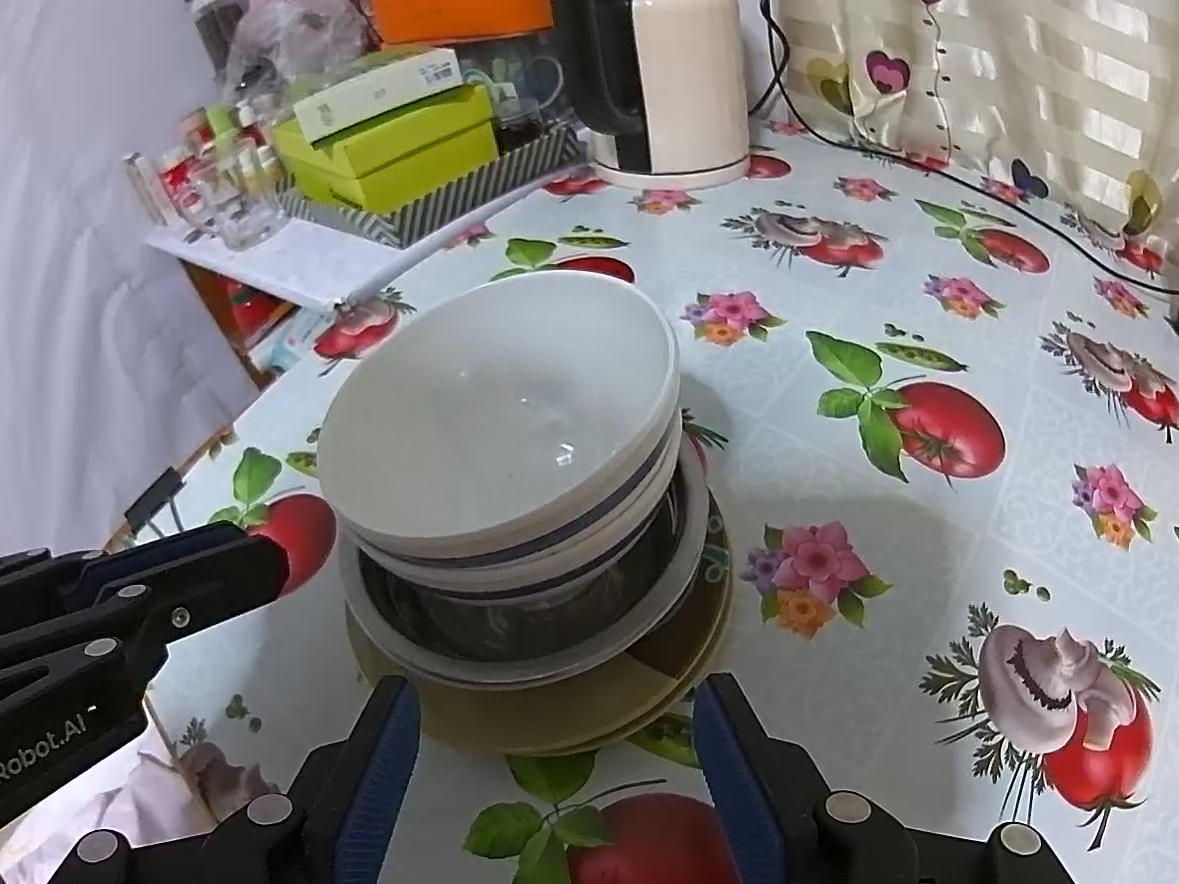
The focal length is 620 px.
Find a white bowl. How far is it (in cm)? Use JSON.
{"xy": [494, 423], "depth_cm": 18.8}
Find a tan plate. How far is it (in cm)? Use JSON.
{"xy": [628, 689], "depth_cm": 19.3}
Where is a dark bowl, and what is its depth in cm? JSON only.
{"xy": [472, 631], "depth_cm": 18.4}
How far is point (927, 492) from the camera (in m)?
0.24
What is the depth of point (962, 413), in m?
0.27
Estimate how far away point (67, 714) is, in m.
0.08
